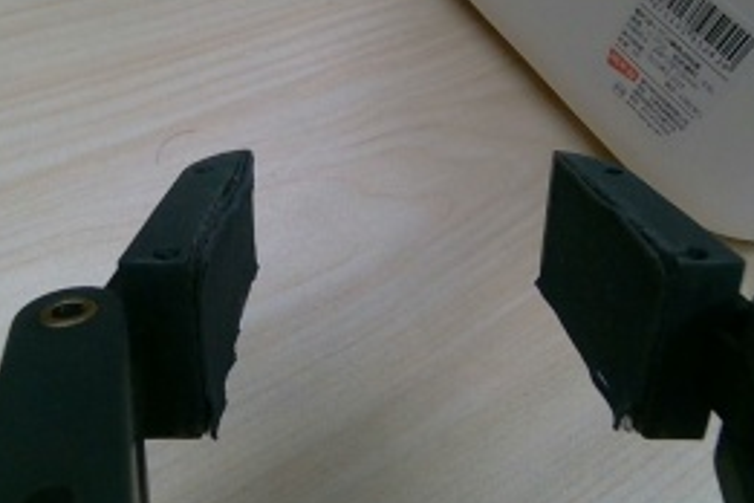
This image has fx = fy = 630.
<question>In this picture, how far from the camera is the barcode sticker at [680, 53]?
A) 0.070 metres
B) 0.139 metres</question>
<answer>B</answer>
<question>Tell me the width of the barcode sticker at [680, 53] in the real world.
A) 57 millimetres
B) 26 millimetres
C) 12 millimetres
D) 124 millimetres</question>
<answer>B</answer>
